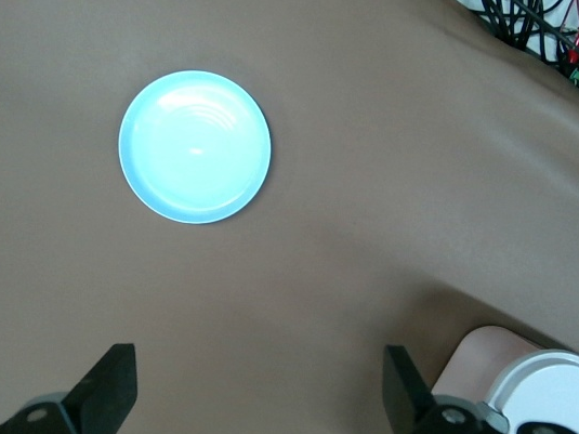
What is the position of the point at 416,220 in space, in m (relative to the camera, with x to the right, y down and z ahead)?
(0.166, 0.004, 0.552)

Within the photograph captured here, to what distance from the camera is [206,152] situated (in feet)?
1.73

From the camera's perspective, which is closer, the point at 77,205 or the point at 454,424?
the point at 454,424

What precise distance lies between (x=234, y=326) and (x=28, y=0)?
0.48 metres

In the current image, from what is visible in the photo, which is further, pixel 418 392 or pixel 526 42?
pixel 526 42

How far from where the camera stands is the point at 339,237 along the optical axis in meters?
0.55

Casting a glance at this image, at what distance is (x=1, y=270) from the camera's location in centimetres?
54.2

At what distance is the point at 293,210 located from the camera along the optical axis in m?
0.55

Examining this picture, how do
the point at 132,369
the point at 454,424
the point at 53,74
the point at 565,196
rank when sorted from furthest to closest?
1. the point at 565,196
2. the point at 53,74
3. the point at 132,369
4. the point at 454,424

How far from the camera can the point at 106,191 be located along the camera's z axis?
1.748ft

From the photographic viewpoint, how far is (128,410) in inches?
5.77

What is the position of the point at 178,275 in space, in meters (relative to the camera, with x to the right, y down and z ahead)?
(-0.146, 0.077, 0.551)

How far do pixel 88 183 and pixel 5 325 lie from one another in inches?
8.79

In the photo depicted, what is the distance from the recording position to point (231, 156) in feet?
1.73

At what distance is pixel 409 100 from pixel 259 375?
1.361 feet

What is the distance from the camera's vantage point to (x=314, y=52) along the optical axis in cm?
51.9

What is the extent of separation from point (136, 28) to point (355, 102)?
11.24 inches

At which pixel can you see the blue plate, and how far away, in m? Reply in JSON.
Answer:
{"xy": [194, 145], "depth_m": 0.525}
